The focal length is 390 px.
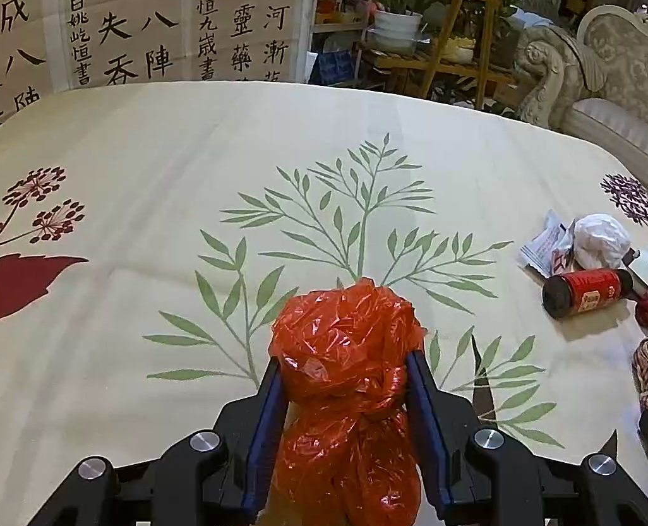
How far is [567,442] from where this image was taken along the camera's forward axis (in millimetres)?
133

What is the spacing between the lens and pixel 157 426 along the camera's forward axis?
0.420 ft

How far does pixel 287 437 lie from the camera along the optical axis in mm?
107

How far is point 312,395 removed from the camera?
105mm

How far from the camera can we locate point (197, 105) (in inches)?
13.46

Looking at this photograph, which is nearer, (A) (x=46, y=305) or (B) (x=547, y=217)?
(A) (x=46, y=305)

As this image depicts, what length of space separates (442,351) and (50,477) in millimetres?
176

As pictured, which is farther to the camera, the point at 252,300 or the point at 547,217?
the point at 547,217

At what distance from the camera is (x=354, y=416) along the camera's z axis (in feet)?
0.336

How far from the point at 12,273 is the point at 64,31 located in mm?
664

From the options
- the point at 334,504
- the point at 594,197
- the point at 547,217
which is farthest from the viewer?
the point at 594,197

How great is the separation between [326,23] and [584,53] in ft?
3.833

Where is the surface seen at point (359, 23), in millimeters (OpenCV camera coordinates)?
(117, -865, 1204)

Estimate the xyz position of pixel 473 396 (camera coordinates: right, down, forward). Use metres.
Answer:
(0.064, 0.057, 0.150)

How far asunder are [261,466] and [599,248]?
8.97 inches

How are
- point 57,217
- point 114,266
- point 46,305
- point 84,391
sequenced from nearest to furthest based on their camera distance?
point 84,391 < point 46,305 < point 114,266 < point 57,217

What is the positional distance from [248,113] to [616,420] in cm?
35.6

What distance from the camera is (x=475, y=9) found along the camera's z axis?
98.4 cm

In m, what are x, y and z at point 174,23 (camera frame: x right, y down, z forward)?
(-0.332, -0.520, 0.682)

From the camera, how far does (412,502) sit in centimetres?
9.7

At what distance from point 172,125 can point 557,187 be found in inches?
13.54

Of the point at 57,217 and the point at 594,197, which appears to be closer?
the point at 57,217

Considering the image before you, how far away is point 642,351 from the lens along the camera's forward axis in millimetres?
159
